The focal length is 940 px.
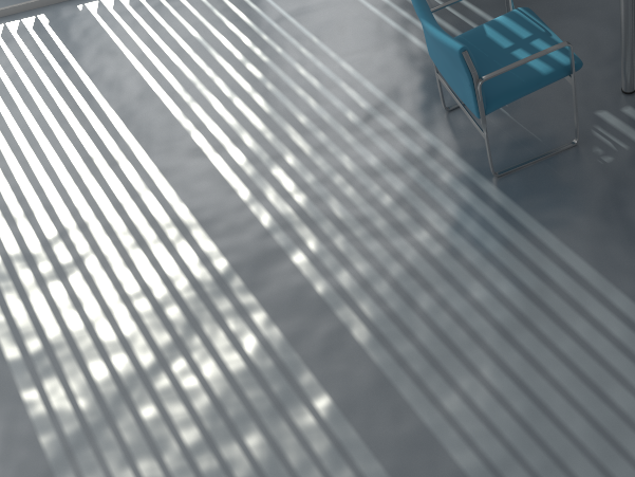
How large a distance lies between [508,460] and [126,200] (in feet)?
7.15

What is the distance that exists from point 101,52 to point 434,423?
306cm

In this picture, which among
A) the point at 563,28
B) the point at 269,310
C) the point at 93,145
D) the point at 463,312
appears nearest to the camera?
the point at 463,312

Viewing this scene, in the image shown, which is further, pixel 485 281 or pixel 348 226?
pixel 348 226

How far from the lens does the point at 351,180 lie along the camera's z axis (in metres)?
4.08

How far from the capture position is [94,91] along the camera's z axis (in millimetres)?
4992

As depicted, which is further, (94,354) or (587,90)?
(587,90)

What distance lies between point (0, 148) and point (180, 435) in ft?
7.05

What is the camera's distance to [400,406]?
3.29 meters

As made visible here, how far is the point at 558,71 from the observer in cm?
361

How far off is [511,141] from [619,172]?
49 cm

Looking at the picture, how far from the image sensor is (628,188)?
12.0 feet

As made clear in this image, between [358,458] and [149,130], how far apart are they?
2.16 metres

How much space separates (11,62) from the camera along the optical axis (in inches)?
212

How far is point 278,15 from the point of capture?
16.5 feet

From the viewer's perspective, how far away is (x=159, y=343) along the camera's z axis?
3.75 meters

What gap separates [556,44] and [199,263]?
5.60 ft

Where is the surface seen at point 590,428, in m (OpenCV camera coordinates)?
(0.89, 0.62, 3.05)

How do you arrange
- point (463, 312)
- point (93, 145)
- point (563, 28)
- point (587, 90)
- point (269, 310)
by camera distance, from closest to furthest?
1. point (463, 312)
2. point (269, 310)
3. point (587, 90)
4. point (563, 28)
5. point (93, 145)

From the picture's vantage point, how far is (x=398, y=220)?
3.85 metres

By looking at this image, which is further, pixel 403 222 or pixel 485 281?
pixel 403 222

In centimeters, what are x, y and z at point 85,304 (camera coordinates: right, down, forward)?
(-97, 27, 399)

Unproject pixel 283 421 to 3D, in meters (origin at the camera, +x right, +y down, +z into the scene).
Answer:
(-0.12, 0.65, 3.37)
